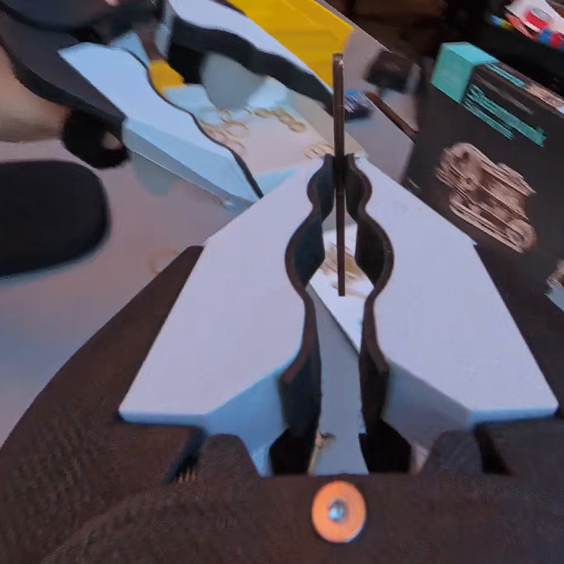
Q: please estimate depth for the spot at pixel x=488, y=298
A: Looking through the camera, the spot at pixel x=488, y=298 is about 0.080 meters away.
Q: i need the depth for the spot at pixel x=537, y=298
A: The distance between the camera and the spot at pixel x=537, y=298 comes out to 0.079 meters.
Q: Let me know the depth of the spot at pixel x=97, y=431.
A: The camera sees the spot at pixel x=97, y=431 at a depth of 0.071 meters.
Q: What depth does the camera see the spot at pixel x=554, y=229 at?
A: The range from the camera to the spot at pixel x=554, y=229 is 0.346 meters.
Q: What depth would a depth sensor at the camera report for the spot at pixel x=431, y=151?
A: Looking through the camera, the spot at pixel x=431, y=151 is about 0.437 meters away.
Q: Which would the camera see as farther away: the spot at pixel x=115, y=398 or the spot at pixel x=359, y=116?
A: As for the spot at pixel x=115, y=398 and the spot at pixel x=359, y=116, the farther away is the spot at pixel x=359, y=116.
